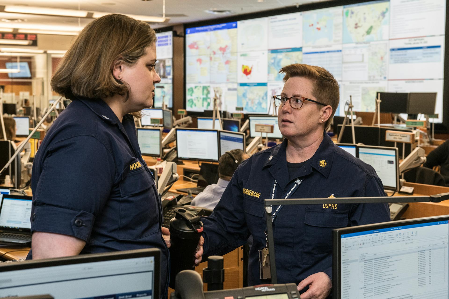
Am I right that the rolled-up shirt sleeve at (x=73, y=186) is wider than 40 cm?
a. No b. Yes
a
